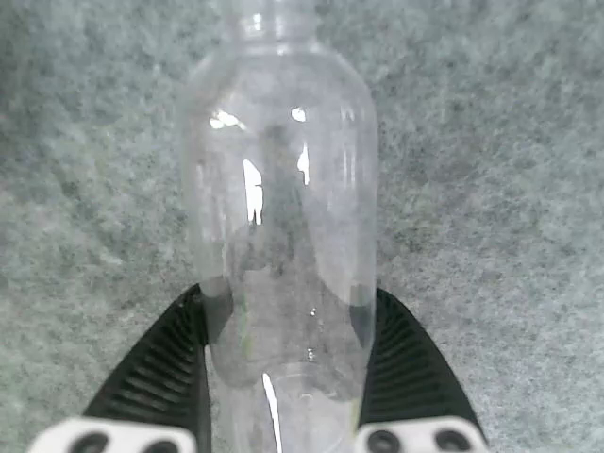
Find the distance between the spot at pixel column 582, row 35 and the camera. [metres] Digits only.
0.106
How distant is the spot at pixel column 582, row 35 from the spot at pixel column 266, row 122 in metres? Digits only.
0.082
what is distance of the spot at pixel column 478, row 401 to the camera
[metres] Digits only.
0.148
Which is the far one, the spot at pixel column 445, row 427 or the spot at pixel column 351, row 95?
spot at pixel column 351, row 95
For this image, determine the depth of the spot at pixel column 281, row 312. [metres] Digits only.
0.119
